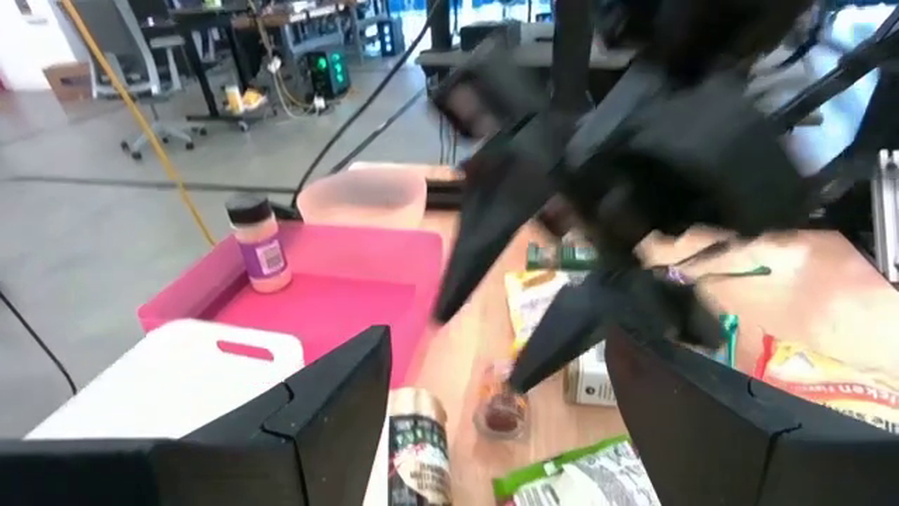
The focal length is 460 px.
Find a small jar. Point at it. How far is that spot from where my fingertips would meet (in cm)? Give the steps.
Where the fingertips would meet: pixel (495, 337), depth ≈ 11.0 cm
Small jar: pixel (419, 450), depth ≈ 28.9 cm
Ahead = object depth − fingertip depth = 28.9 − 11.0 = 17.9 cm
Right of the fingertips ≈ -3.2 cm
Down from the fingertips ≈ 10.4 cm
Total distance = √(ahead² + right² + down²) = √(17.9² + (-3.2)² + 10.4²) = 20.9 cm
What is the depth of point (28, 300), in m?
2.015
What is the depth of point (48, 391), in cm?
156.9
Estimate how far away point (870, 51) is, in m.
0.474
